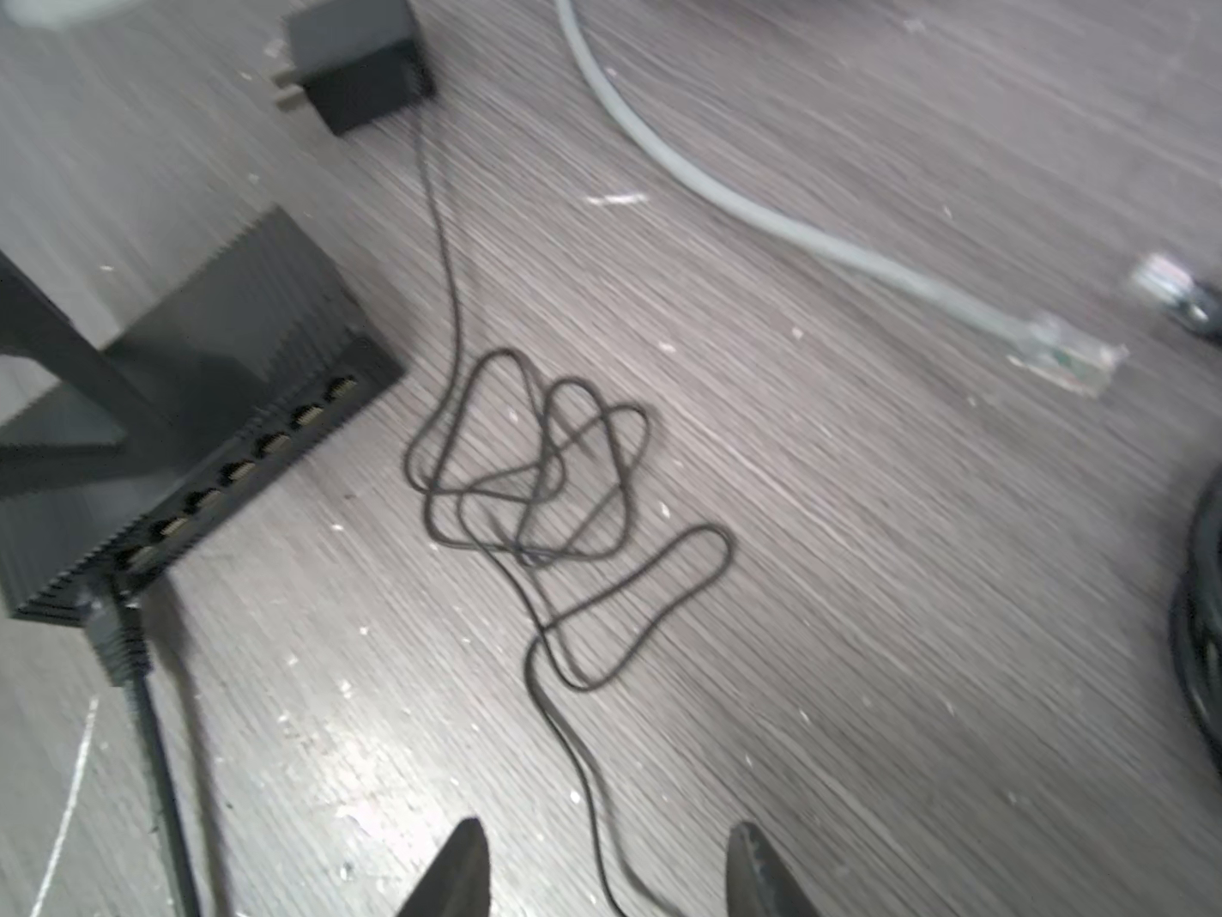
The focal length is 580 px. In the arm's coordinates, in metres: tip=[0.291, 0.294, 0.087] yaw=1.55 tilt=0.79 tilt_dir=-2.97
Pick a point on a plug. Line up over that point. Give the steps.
Plug: at (112, 625)
Going straight down, the gripper lands at: (654, 793)
Offset right in the picture ≈ -0.171 m
Offset up in the picture ≈ 0.046 m
Picture right, in the arm's axes = (cos(yaw), sin(yaw)) = (cos(1.55), sin(1.55)) = (0.021, 1.000)
Picture up, in the arm's axes = (-sin(yaw), cos(yaw)) = (-1.000, 0.021)
Move = offset right × picture right + offset up × picture up = -0.171 × (0.021, 1.000) + 0.046 × (-1.000, 0.021) = (-0.050, -0.170) m
Target = tip + move = (0.291, 0.294) + (-0.050, -0.170) = (0.241, 0.124) m
Length of the move = √((-0.050)² + (-0.170)²) = 0.177 m
Lined up already (within 0.02 m)? 0.177 ≥ 0.02, so no
